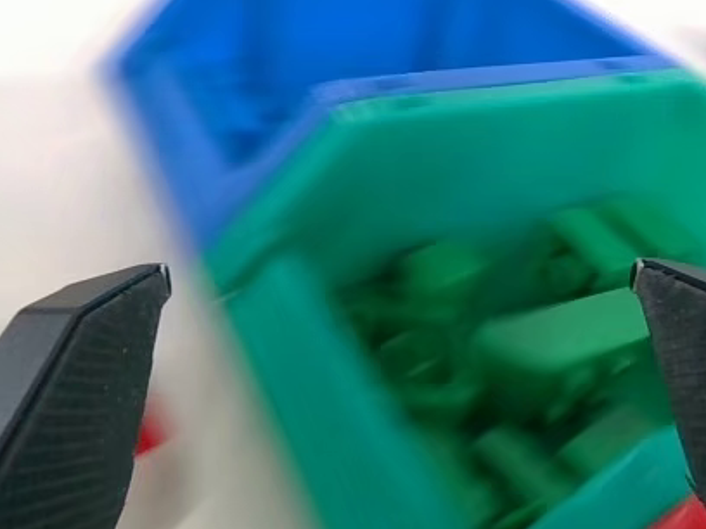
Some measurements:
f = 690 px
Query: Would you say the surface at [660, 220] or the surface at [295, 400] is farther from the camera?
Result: The surface at [660, 220].
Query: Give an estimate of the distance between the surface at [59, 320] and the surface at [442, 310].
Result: 14.8 cm.
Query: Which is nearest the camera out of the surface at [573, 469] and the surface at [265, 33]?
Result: The surface at [573, 469].
